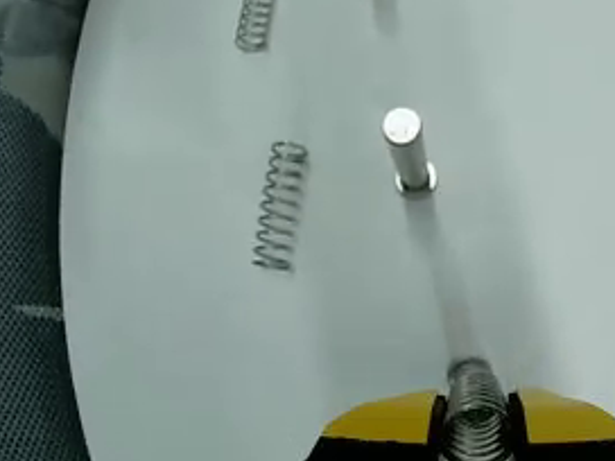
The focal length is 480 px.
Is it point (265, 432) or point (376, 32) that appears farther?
point (376, 32)

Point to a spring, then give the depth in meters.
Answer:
[478,419], 0.105 meters

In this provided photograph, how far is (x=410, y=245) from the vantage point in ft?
0.590

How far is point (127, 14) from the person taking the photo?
258 millimetres

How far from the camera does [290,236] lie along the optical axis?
195 millimetres

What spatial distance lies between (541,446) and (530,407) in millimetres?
17

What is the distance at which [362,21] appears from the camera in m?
0.208

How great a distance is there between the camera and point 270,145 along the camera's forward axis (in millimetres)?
207

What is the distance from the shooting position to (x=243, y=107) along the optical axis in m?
0.216

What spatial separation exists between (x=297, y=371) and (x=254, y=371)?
0.061ft

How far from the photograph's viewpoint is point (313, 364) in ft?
0.597

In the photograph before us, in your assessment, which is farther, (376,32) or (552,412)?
(376,32)

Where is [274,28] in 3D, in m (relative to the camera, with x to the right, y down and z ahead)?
(-0.021, -0.097, 0.221)

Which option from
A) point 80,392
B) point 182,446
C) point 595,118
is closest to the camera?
point 595,118

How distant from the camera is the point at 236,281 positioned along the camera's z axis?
19.8 cm

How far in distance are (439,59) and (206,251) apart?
130 millimetres

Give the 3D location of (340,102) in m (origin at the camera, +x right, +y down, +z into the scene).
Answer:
(0.013, -0.055, 0.201)

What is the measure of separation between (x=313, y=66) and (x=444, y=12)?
6.6 cm
